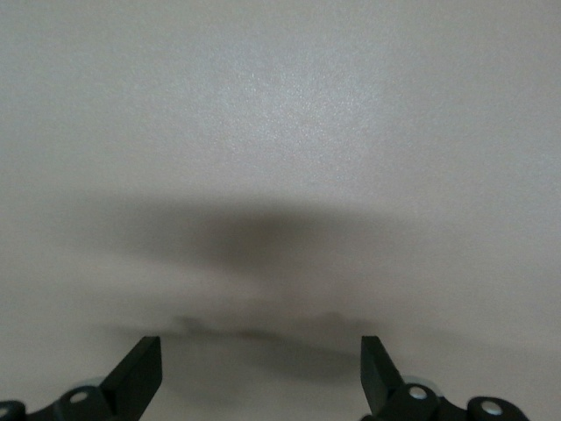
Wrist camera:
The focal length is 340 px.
the point at (438,217) depth estimate: 19.0 centimeters
the point at (538,288) distance from the point at (123,301): 24.2 centimeters
camera-to-point at (538,288) distance: 19.5 centimeters
